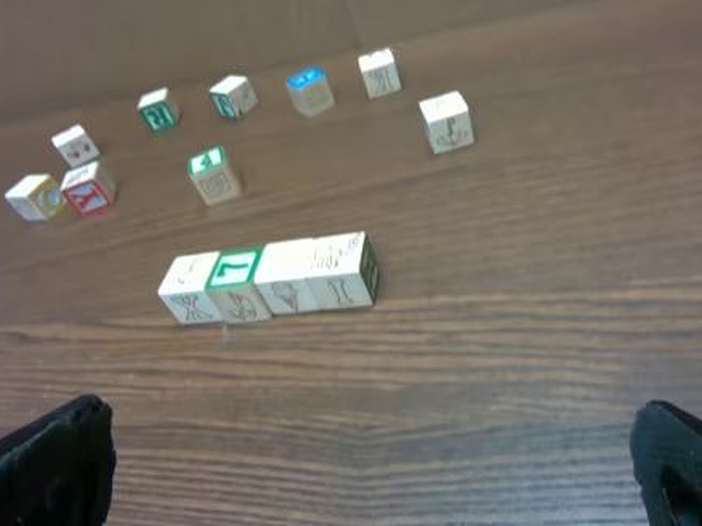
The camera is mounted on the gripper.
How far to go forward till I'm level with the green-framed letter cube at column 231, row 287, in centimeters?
Around 17 centimeters to go.
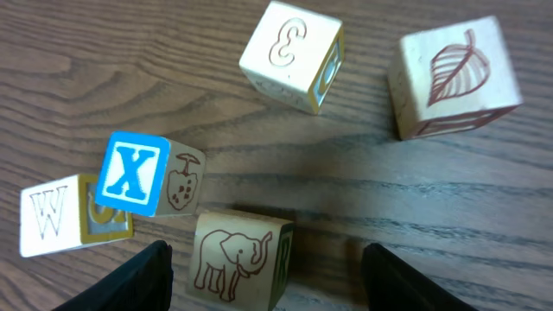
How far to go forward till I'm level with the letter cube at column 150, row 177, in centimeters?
Around 2 centimeters to go.
